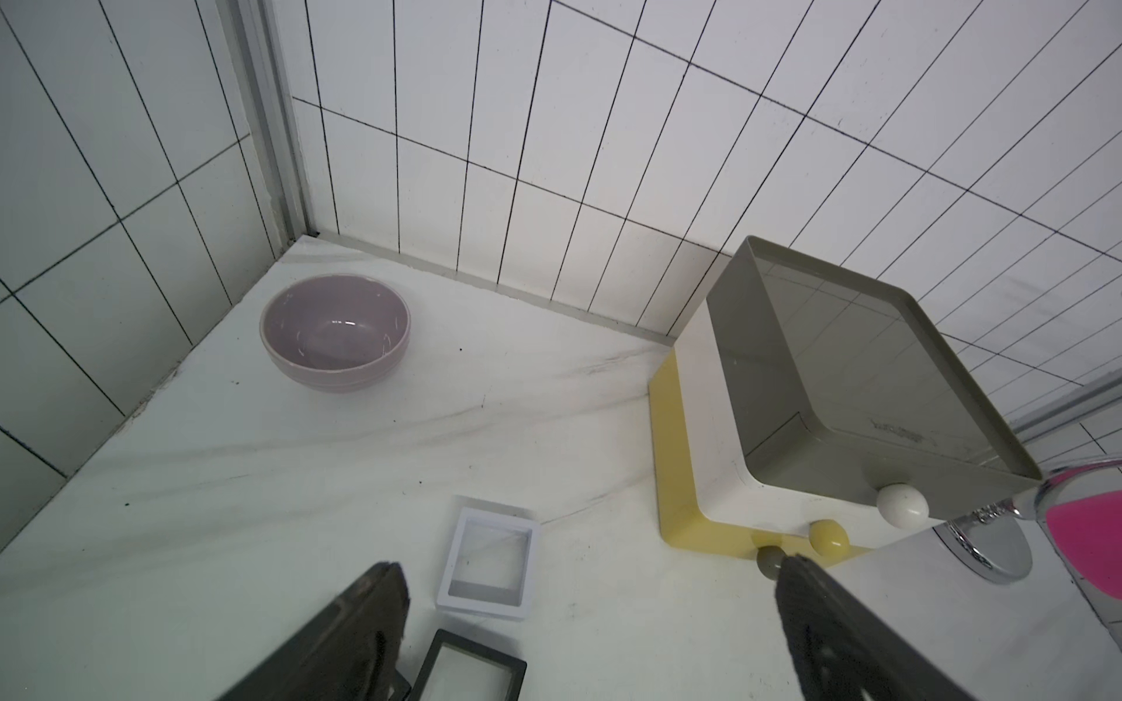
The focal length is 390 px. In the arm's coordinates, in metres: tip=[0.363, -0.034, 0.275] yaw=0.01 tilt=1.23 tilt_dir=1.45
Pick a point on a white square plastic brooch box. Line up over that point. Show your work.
White square plastic brooch box: at (488, 571)
Spot straight below the gripper: (456, 679)
Offset right in the picture ≈ 0.014 m
Offset up in the picture ≈ 0.066 m
Picture right, in the arm's axes = (cos(yaw), sin(yaw)) = (cos(0.01), sin(0.01)) = (1.000, 0.010)
Picture up, in the arm's axes = (-sin(yaw), cos(yaw)) = (-0.010, 1.000)
Move = offset right × picture right + offset up × picture up = 0.014 × (1.000, 0.010) + 0.066 × (-0.010, 1.000) = (0.013, 0.066) m
Goal = tip + move = (0.363, -0.034) + (0.013, 0.066) = (0.376, 0.032) m
Length of the move = √(0.013² + 0.066²) = 0.067 m
Lined up before the move (within 0.02 m)? 0.067 ≥ 0.02, so no
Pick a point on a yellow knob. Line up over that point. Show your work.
Yellow knob: at (827, 534)
Spot straight below the gripper: (456, 679)
Offset right in the picture ≈ 0.261 m
Offset up in the picture ≈ 0.082 m
Picture right, in the arm's axes = (cos(yaw), sin(yaw)) = (cos(0.01), sin(0.01)) = (1.000, 0.010)
Picture up, in the arm's axes = (-sin(yaw), cos(yaw)) = (-0.010, 1.000)
Move = offset right × picture right + offset up × picture up = 0.261 × (1.000, 0.010) + 0.082 × (-0.010, 1.000) = (0.260, 0.085) m
Goal = tip + move = (0.363, -0.034) + (0.260, 0.085) = (0.623, 0.051) m
Length of the move = √(0.260² + 0.085²) = 0.274 m
Lined up before the move (within 0.02 m)? 0.274 ≥ 0.02, so no
